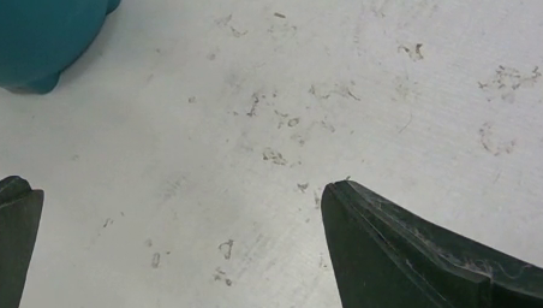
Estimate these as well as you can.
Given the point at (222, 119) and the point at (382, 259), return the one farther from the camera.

the point at (222, 119)

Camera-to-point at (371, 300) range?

11.9cm

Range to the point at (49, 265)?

43.4cm

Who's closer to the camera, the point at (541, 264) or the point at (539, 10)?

the point at (541, 264)

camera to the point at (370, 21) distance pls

43.9cm

